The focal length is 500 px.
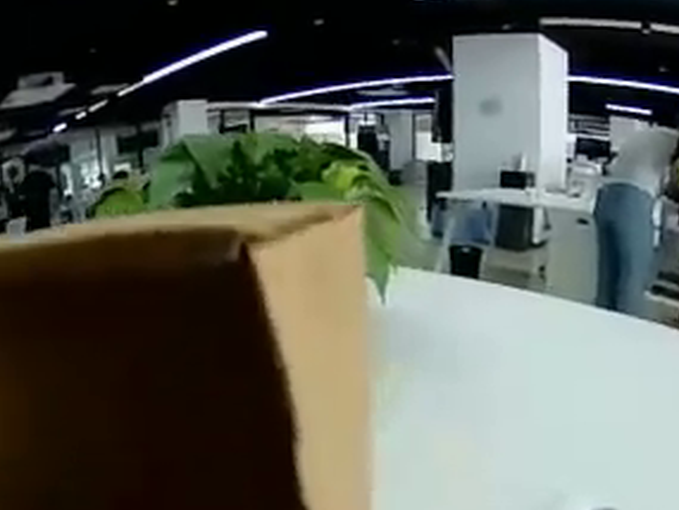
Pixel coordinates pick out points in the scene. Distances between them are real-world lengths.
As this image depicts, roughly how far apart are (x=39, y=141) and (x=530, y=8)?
5608mm

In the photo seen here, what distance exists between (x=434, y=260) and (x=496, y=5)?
9.481 ft

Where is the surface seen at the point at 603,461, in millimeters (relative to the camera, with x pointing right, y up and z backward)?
(245, -174, -385)

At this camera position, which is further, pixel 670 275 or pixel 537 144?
pixel 537 144

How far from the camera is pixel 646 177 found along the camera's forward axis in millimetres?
2217

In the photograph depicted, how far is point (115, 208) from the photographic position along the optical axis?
0.551m

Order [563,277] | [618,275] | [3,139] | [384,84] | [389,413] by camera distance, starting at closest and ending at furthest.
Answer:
[389,413] → [618,275] → [563,277] → [3,139] → [384,84]

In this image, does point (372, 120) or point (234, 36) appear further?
point (372, 120)

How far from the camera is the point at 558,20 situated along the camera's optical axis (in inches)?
183.65

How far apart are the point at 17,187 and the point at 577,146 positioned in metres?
6.766

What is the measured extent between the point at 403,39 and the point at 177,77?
2.853 m

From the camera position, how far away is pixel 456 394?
20.62 inches

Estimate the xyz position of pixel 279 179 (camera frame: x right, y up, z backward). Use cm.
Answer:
(-6.3, 8.3, -53.6)

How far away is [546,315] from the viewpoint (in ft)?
2.617

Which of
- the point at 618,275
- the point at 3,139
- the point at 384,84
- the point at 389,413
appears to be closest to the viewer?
the point at 389,413

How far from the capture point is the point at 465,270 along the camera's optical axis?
407.1 cm

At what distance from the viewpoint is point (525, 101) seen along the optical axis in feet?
16.758

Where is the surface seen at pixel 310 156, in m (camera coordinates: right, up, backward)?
(-0.032, 0.114, -0.563)

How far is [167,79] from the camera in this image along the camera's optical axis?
6.178m

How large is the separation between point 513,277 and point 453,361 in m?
3.785

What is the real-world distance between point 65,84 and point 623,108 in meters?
6.740

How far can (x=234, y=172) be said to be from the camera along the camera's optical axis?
19.94 inches

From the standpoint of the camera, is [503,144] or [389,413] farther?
[503,144]
